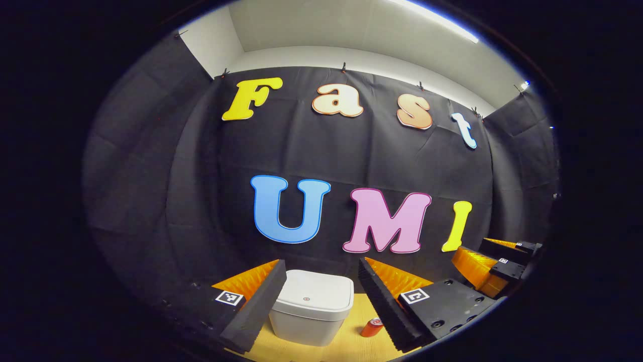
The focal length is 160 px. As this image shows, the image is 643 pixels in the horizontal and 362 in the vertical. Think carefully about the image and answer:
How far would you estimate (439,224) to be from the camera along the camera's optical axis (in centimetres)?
56.9

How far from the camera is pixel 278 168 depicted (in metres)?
0.632

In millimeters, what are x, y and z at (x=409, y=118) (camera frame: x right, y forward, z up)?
(410, 611, 355)

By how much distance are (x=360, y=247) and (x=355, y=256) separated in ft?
0.179

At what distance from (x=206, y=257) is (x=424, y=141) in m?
1.262

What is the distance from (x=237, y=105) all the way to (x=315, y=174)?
0.584 meters

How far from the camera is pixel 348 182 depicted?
2.011 feet

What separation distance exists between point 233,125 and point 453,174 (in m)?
1.083

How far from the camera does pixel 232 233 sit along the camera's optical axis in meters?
0.660

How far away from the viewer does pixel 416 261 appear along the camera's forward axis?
584 millimetres

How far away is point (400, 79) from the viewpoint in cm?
65.3

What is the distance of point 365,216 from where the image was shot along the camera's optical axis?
1.982ft

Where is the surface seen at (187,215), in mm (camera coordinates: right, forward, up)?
(-645, 554, -164)

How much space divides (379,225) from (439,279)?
0.607 metres

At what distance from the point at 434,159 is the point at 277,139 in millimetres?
702

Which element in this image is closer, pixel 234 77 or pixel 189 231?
pixel 189 231

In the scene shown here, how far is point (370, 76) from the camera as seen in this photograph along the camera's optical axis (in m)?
0.617

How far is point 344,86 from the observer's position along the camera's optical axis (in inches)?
24.21

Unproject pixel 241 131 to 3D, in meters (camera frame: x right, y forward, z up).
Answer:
(-0.376, 0.646, 0.285)
